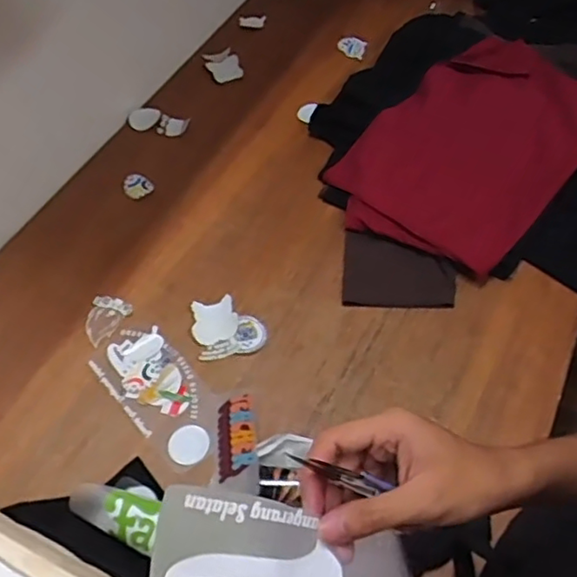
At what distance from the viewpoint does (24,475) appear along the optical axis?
0.845 metres

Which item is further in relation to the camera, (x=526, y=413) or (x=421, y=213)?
(x=421, y=213)

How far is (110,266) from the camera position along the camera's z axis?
104.4 cm

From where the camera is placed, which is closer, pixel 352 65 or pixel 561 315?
pixel 561 315

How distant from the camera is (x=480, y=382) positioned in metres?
0.867

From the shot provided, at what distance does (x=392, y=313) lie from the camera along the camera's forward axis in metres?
0.934

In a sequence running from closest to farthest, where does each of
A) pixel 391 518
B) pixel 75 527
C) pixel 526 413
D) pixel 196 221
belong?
pixel 391 518, pixel 75 527, pixel 526 413, pixel 196 221

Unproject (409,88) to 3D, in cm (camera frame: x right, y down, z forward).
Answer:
(23.1, -38.2, 116.0)

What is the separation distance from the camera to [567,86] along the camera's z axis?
3.925ft

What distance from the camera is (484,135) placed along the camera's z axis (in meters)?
1.145

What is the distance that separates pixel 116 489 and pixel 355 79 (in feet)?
2.741

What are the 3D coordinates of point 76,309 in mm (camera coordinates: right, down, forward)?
(-331, 33, 989)

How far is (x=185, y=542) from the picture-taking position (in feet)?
1.012

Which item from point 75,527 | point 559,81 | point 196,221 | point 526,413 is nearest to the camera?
point 75,527

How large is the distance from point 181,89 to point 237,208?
0.328 m

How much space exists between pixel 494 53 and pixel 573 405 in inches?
40.65

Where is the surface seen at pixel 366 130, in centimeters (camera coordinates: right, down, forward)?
(14.3, -29.0, 112.4)

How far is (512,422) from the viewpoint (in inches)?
33.89

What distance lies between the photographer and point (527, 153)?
3.724 feet

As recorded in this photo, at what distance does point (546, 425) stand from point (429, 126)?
58.2cm

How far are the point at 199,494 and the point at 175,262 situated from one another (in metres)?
0.752

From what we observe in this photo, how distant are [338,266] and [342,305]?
75 mm

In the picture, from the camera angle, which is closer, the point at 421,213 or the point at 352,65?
the point at 421,213
